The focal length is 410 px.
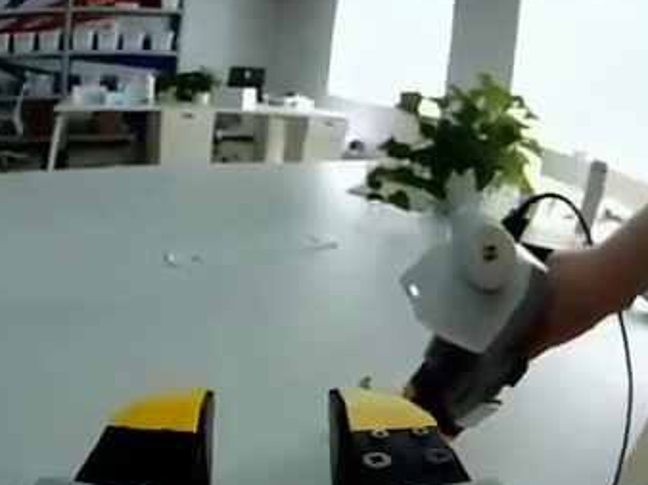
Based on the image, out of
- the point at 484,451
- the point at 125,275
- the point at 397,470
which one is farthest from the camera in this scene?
the point at 125,275

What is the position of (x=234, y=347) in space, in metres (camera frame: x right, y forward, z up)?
(-0.095, 0.426, -0.116)

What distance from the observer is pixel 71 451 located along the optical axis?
0.250 meters

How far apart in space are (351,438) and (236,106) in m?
3.332

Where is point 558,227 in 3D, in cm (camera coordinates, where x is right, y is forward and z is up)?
(71.0, 107.5, 3.1)

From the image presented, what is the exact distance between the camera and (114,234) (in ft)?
2.092

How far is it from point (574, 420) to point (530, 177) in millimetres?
821

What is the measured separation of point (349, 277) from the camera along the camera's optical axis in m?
0.628

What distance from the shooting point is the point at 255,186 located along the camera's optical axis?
1.028m

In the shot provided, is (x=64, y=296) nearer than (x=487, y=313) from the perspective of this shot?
No

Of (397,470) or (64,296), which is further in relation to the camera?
(64,296)

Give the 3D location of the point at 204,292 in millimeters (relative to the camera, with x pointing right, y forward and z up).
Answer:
(-158, 521, -68)

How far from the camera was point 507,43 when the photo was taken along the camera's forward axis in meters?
2.344

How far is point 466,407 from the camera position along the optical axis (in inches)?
10.17

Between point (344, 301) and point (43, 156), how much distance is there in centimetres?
439.5

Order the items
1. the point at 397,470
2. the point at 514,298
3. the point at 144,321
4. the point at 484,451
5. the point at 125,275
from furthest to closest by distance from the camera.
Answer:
the point at 125,275 → the point at 144,321 → the point at 484,451 → the point at 514,298 → the point at 397,470

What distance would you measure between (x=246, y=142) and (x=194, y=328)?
447.9 centimetres

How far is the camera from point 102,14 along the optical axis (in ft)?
13.463

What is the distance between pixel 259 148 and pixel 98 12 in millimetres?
2937

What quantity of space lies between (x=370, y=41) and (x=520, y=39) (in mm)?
1793

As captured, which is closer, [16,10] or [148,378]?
[148,378]

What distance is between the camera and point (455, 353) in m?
0.294

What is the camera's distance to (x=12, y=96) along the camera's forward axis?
12.186 ft
